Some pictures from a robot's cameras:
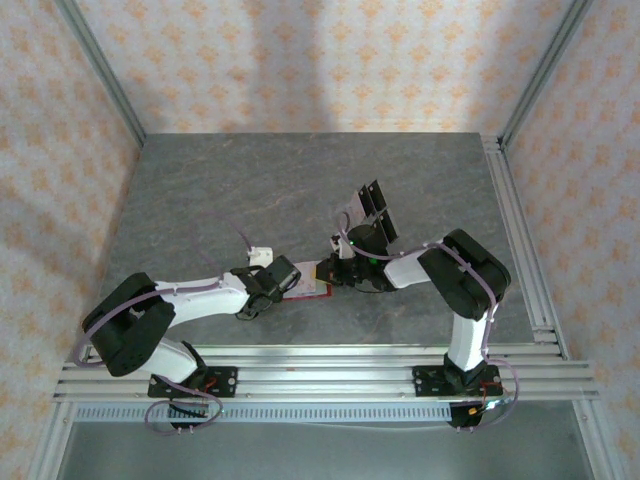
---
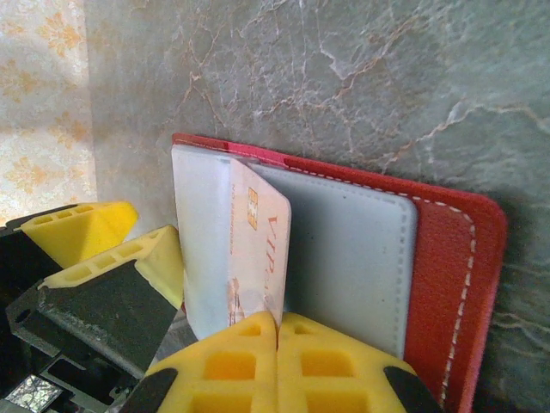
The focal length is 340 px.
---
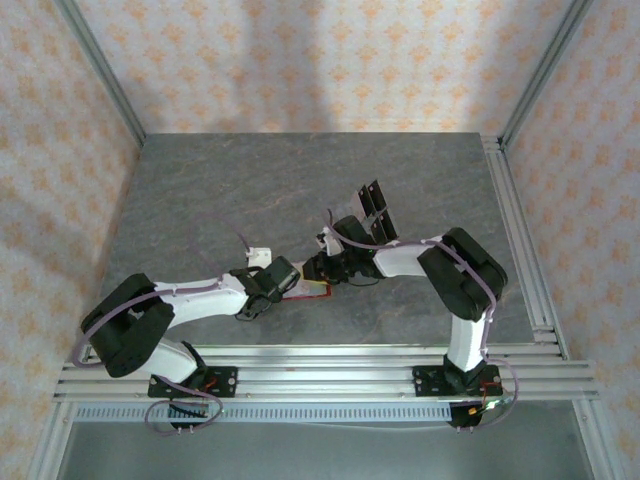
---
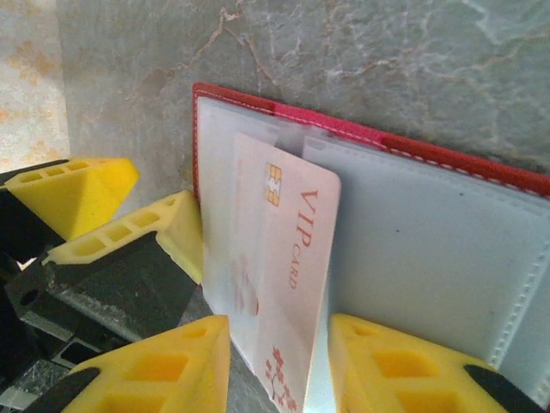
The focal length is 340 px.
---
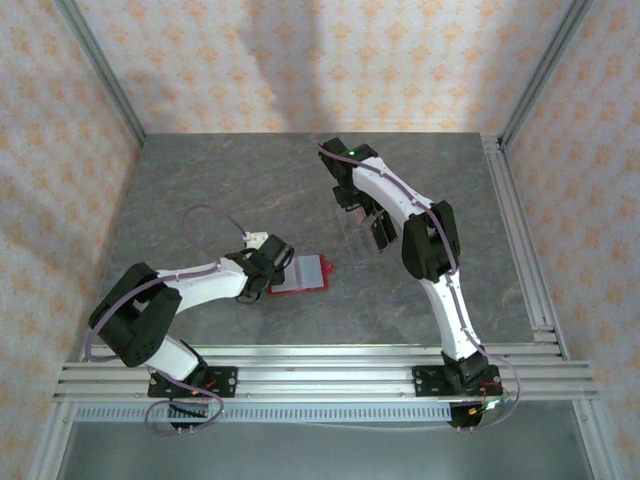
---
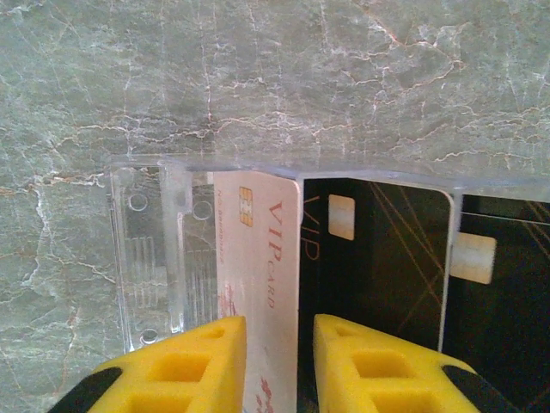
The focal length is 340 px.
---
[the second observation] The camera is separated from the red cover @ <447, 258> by 6.1 centimeters.
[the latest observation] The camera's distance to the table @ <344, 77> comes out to 15.4 centimeters.
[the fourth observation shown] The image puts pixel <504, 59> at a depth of 6.2 centimeters.
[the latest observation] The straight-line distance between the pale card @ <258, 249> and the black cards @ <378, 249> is 3.4 centimeters.
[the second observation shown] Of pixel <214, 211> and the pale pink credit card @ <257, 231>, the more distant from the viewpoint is pixel <214, 211>.
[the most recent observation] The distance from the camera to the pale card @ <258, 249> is 9.6 centimeters.
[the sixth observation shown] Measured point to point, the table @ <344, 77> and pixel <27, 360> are 18.4 centimeters apart.
